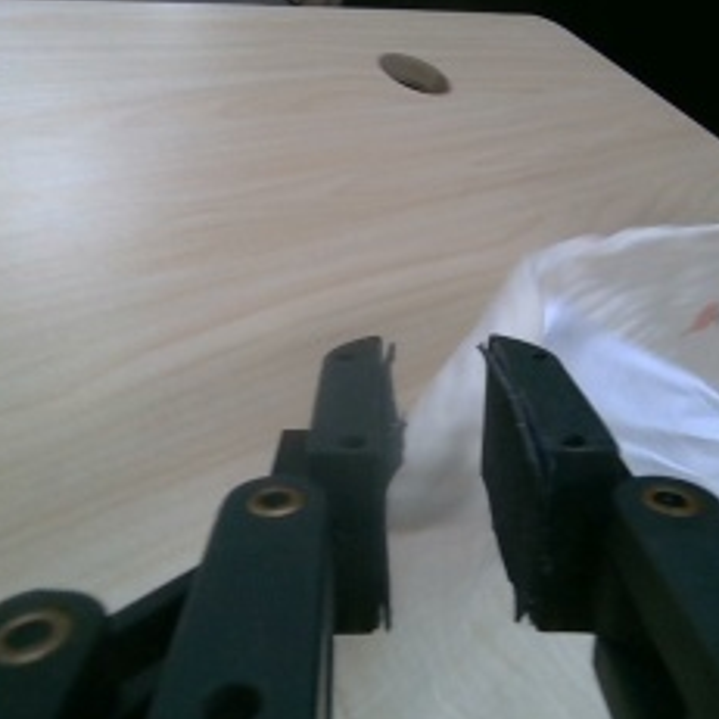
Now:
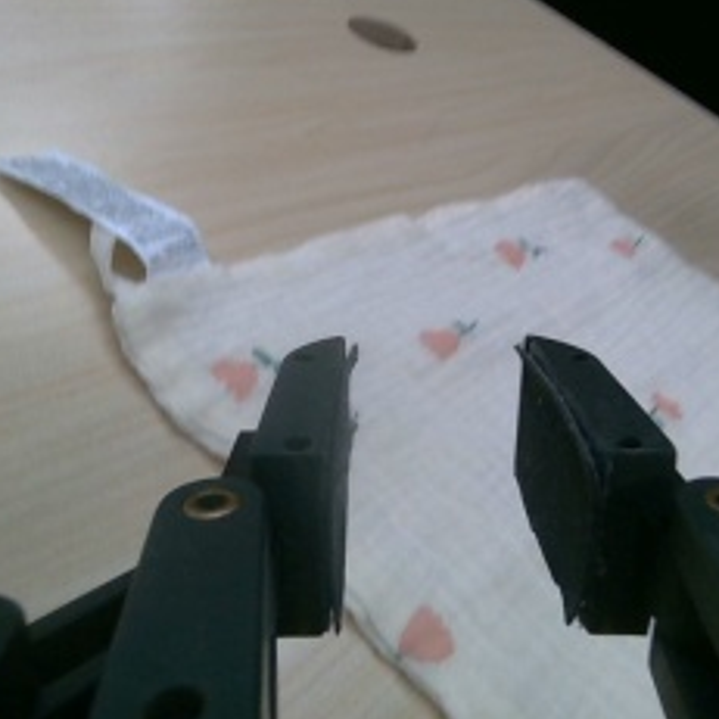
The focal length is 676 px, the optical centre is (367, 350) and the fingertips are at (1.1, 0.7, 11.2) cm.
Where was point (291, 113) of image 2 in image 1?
[318, 169]
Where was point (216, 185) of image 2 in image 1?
[239, 256]
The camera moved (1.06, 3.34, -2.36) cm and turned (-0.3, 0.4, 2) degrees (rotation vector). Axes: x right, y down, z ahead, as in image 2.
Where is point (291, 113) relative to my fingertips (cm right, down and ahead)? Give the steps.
In image 1: (318, 169)
Lens distortion: small
With the camera's turn undone = (318, 169) rotated by (0.3, -0.4, -2) degrees = (307, 167)
Shift in y = 167 - 113 = 54 px
Pixels from centre = 167 - 350 = -183 px
Depth = (focal length × move down - pixels from centre × move ahead) / shift = (676 × 3.34 - (-183) × (-2.36)) / 54 = (2257.84 - 431.88) / 54 = 1825.96 / 54 = 33.8 cm
Right of the camera = (x - centre x) × depth / focal length = (291 - 367) × 33.8 / 676 = -3.8 cm
Down from the camera = (y - centre y) × depth / focal length = (113 - 350) × 33.8 / 676 = -11.8 cm
From the fingertips = (right, down, depth) - fingertips = (-3.8, -11.8, 33.8) - (1.1, 0.7, 11.2) = (-4.9, -12.5, 22.6) cm
Between the fingers? no
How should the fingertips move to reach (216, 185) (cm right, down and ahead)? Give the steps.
In image 1: (239, 256)
Lens distortion: small
With the camera's turn undone = (239, 256) rotated by (0.3, -0.4, -2) degrees = (231, 257)
Shift in y = 257 - 185 = 72 px
Pixels from centre = 257 - 350 = -93 px
Depth = (focal length × move down - pixels from centre × move ahead) / shift = (676 × 3.34 - (-93) × (-2.36)) / 72 = (2257.84 - 219.48) / 72 = 2038.36 / 72 = 28.3 cm
Right of the camera = (x - centre x) × depth / focal length = (216 - 367) × 28.3 / 676 = -6.3 cm
Down from the camera = (y - centre y) × depth / focal length = (185 - 350) × 28.3 / 676 = -6.9 cm
From the fingertips = (right, down, depth) - fingertips = (-6.3, -6.9, 28.3) - (1.1, 0.7, 11.2) = (-7.4, -7.6, 17.1) cm
Between the fingers? no
